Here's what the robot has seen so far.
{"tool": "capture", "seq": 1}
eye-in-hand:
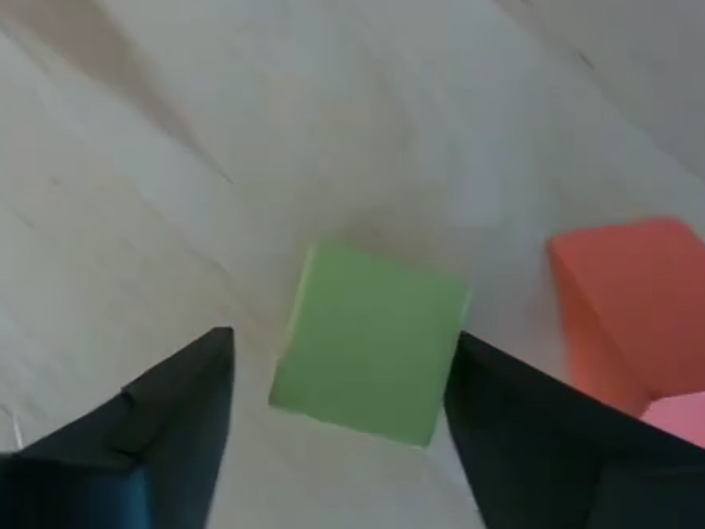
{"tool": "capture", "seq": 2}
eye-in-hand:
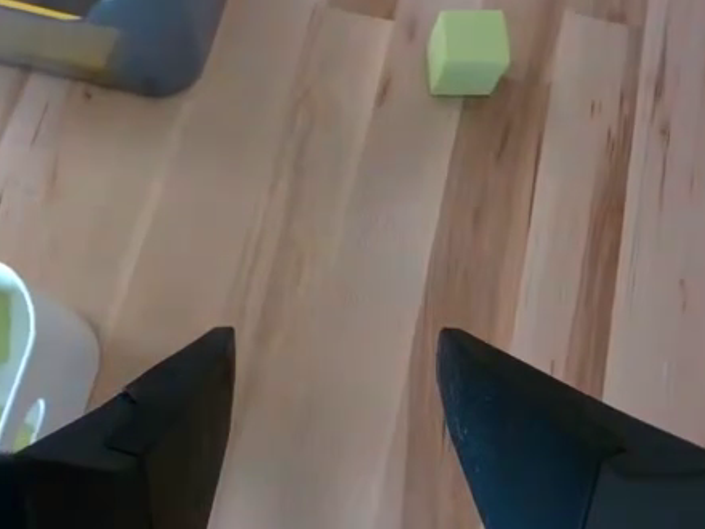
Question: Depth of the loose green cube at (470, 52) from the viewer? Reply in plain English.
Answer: Somewhere near 250 mm.

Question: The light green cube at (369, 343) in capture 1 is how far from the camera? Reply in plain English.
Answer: About 93 mm.

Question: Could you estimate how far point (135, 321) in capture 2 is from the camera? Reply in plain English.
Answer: 231 mm, roughly.

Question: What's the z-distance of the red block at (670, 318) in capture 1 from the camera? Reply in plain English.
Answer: 106 mm from the camera.

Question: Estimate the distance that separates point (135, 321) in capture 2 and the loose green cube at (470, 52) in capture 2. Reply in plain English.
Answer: ~201 mm

